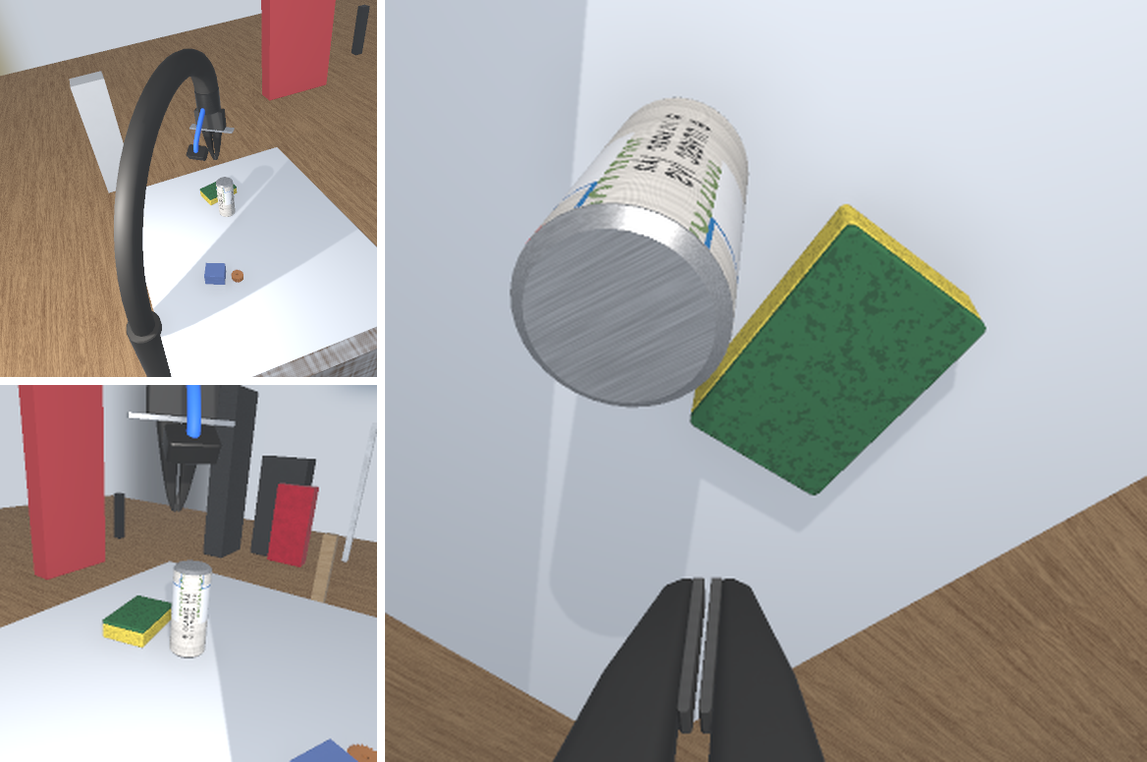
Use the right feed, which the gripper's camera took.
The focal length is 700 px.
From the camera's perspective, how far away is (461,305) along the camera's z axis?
0.308 m

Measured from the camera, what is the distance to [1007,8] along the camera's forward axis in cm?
24.8

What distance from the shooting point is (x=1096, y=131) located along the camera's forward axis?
26.9 cm

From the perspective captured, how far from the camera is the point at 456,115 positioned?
267 millimetres

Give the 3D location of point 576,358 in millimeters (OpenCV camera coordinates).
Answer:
(-46, -5, 168)

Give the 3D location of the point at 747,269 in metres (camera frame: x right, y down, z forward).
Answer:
(-0.008, -0.047, 0.299)

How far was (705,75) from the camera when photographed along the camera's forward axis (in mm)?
259

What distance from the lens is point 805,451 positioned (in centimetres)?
31.1

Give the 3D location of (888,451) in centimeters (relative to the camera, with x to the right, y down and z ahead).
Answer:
(6.1, 3.5, 34.9)

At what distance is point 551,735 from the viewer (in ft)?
5.641

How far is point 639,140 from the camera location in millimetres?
202

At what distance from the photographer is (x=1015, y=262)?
0.973 feet
